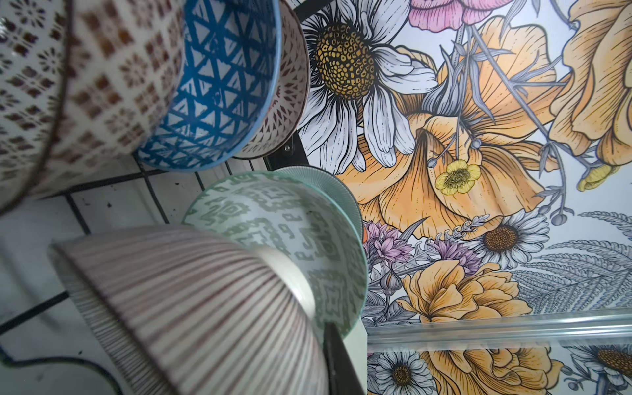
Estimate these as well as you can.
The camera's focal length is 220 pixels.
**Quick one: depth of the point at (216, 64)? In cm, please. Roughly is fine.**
15 centimeters.

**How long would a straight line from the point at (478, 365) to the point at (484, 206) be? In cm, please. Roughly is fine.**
32 centimeters.

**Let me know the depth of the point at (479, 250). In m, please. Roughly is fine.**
0.42 meters.

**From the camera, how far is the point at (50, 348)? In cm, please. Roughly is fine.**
8 centimeters.

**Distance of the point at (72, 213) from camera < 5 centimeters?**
No.

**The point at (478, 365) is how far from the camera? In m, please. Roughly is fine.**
0.45 meters.

